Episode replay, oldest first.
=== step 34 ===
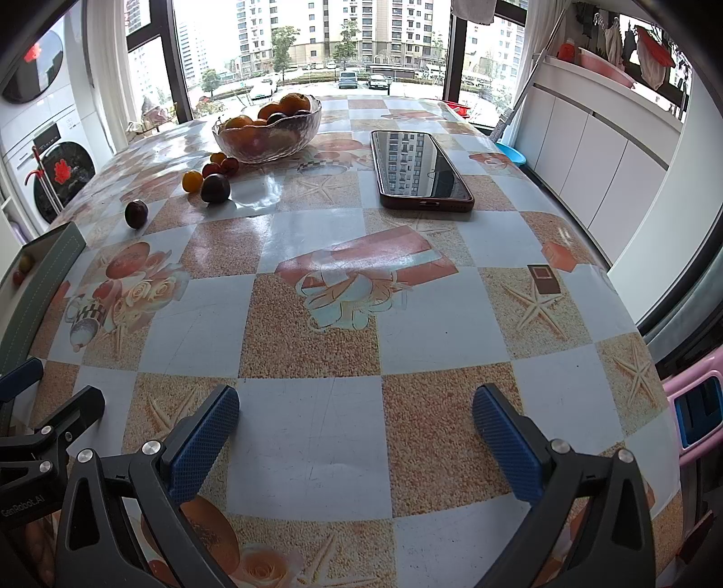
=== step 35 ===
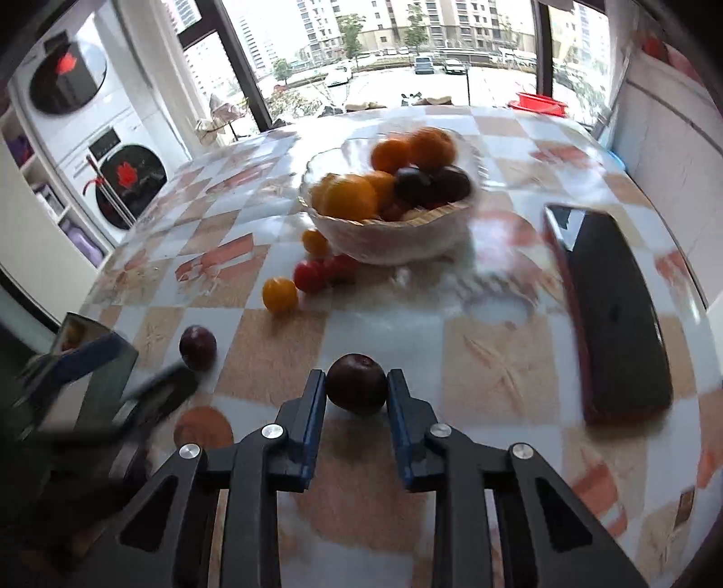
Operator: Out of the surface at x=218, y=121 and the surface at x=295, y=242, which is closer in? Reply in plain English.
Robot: The closer one is the surface at x=295, y=242.
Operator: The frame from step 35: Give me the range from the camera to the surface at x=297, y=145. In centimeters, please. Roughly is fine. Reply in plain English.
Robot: I'd estimate 34 cm.
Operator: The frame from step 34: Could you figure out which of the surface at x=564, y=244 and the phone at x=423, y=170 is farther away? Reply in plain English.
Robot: The phone at x=423, y=170 lies farther out.
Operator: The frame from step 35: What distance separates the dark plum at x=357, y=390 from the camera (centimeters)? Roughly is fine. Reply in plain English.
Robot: Roughly 11 cm from the viewpoint.
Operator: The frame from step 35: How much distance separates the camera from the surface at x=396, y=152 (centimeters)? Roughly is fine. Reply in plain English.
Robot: 18 cm from the camera.
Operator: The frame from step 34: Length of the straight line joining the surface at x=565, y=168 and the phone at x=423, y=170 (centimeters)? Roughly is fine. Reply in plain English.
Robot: About 149 cm.
